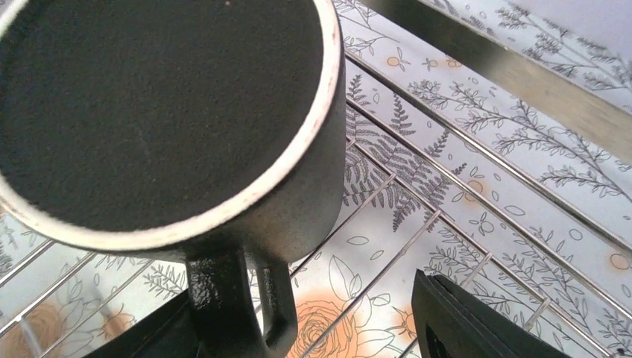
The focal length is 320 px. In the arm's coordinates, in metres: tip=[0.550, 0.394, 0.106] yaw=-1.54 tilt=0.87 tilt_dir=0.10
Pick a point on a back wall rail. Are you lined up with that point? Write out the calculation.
Back wall rail: pixel (522, 74)
Spot straight below the gripper: (340, 309)
Error right in the image ≈ 0.060 m
Error up in the image ≈ 0.056 m
Image right, in the arm's axes = (cos(yaw), sin(yaw)) = (cos(-1.54), sin(-1.54)) = (0.031, -1.000)
Image up, in the arm's axes = (-sin(yaw), cos(yaw)) = (1.000, 0.031)
Move = error right * image right + error up * image up = 0.060 * (0.031, -1.000) + 0.056 * (1.000, 0.031) = (0.058, -0.058) m
Target = tip + move = (0.550, 0.394) + (0.058, -0.058) = (0.608, 0.336) m
Distance to move = sqrt(0.058^2 + (-0.058)^2) = 0.082 m
Lined up (within 0.02 m)? 0.082 >= 0.02, so no
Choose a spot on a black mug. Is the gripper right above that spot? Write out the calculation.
Black mug: pixel (149, 104)
Spot straight below the gripper: (340, 309)
Error right in the image ≈ -0.032 m
Error up in the image ≈ 0.035 m
Image right, in the arm's axes = (cos(yaw), sin(yaw)) = (cos(-1.54), sin(-1.54)) = (0.031, -1.000)
Image up, in the arm's axes = (-sin(yaw), cos(yaw)) = (1.000, 0.031)
Move = error right * image right + error up * image up = -0.032 * (0.031, -1.000) + 0.035 * (1.000, 0.031) = (0.034, 0.033) m
Target = tip + move = (0.550, 0.394) + (0.034, 0.033) = (0.584, 0.427) m
Distance to move = sqrt(0.034^2 + 0.033^2) = 0.047 m
Lined up (within 0.02 m)? 0.047 >= 0.02, so no
